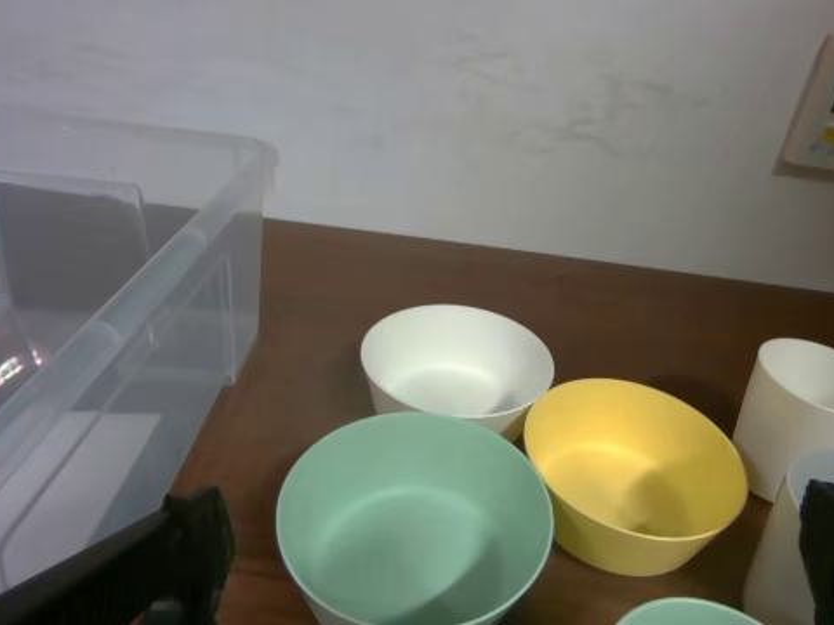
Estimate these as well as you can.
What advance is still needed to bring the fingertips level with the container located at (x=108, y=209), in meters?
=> The forward offset of the container located at (x=108, y=209) from the gripper's fingertips along the tool axis is 0.297 m.
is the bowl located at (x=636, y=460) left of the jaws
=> nope
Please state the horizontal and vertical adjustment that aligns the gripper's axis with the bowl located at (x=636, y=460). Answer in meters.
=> The alignment correction needed for the bowl located at (x=636, y=460) in the gripper frame is 0.083 m to the right and 0.161 m down.
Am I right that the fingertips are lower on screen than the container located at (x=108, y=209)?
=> Yep.
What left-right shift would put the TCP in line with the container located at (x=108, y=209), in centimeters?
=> Seen from the wrist camera, the container located at (x=108, y=209) is offset from the fingertips by 26.7 cm to the left.
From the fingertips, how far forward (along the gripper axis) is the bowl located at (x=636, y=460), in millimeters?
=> The forward distance from the fingertips along the gripper's axis to the bowl located at (x=636, y=460) is 210 mm.
